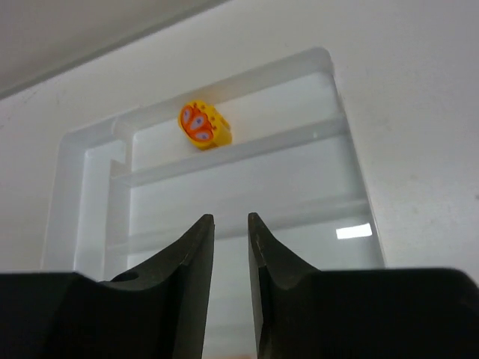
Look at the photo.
Query: Do you know how far the fingertips are from the white tray located at (x=133, y=185) (cm)? Return JSON.
Result: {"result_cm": 24.5}
